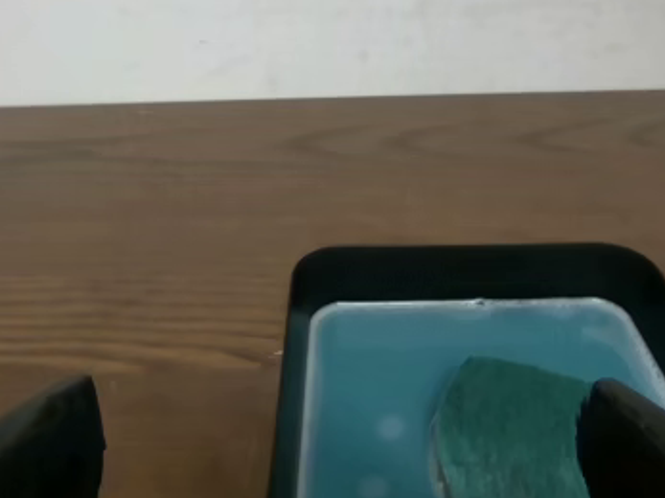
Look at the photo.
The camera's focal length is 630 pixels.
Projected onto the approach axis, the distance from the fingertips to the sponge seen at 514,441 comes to 10.8 cm.
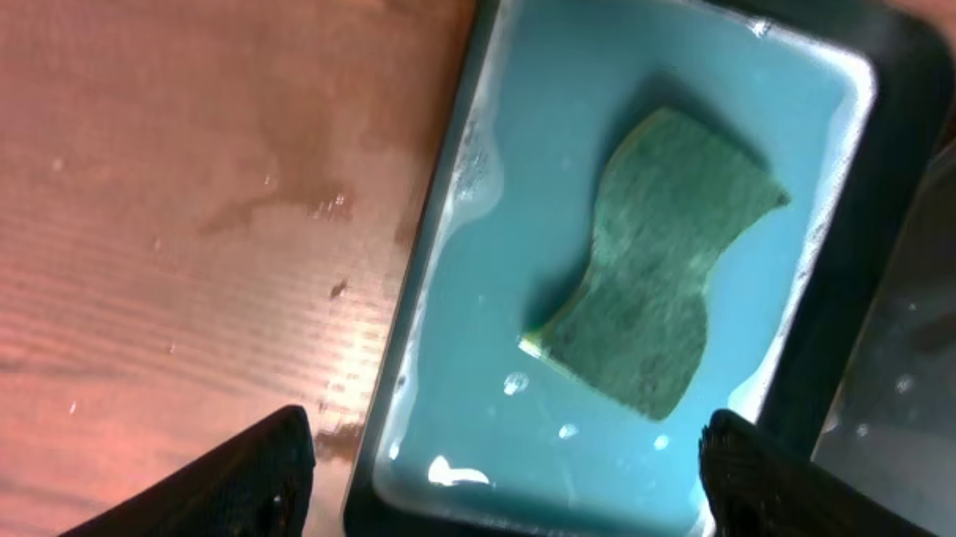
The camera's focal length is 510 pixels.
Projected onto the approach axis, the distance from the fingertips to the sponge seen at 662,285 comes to 11.3 cm.
